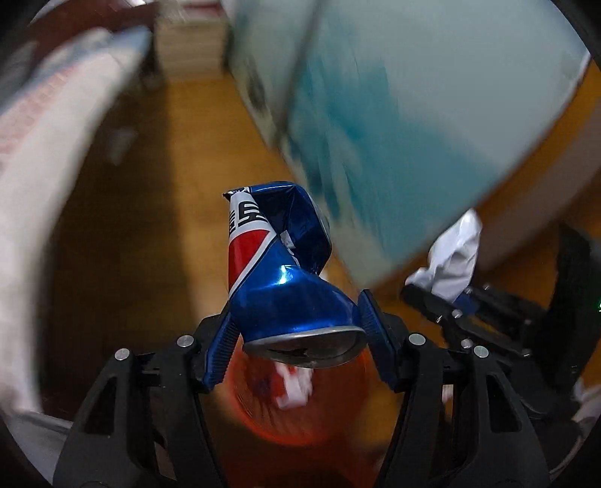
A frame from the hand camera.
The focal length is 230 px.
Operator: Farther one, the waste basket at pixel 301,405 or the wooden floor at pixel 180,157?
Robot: Of the pair the waste basket at pixel 301,405 and the wooden floor at pixel 180,157, the one farther out is the wooden floor.
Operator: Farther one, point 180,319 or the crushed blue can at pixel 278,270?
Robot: Of the pair point 180,319 and the crushed blue can at pixel 278,270, the one farther out is point 180,319.
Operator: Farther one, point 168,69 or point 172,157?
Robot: Of the pair point 168,69 and point 172,157, the one farther out is point 168,69.
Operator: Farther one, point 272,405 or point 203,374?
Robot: Of the pair point 272,405 and point 203,374, the one farther out is point 272,405.
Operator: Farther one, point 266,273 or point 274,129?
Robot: Of the pair point 266,273 and point 274,129, the one farther out is point 274,129.
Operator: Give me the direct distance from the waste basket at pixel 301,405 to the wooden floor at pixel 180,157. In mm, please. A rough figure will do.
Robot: The waste basket at pixel 301,405 and the wooden floor at pixel 180,157 sit about 1003 millimetres from each other.
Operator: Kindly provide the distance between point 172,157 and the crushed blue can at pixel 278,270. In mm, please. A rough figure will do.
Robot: The straight-line distance between point 172,157 and the crushed blue can at pixel 278,270 is 1004 millimetres.
